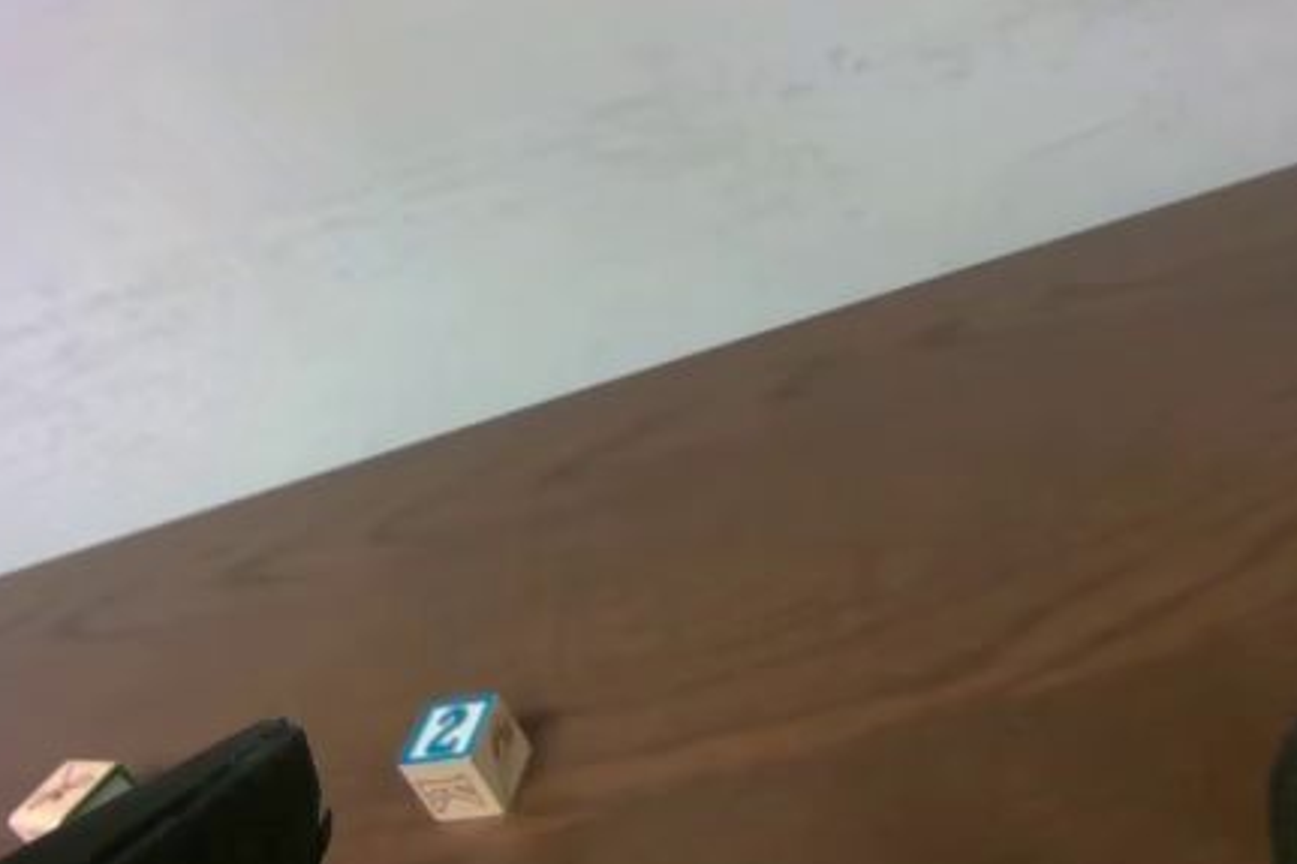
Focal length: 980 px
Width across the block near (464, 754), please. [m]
0.044 m
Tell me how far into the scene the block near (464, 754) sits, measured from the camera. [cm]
32.7 cm
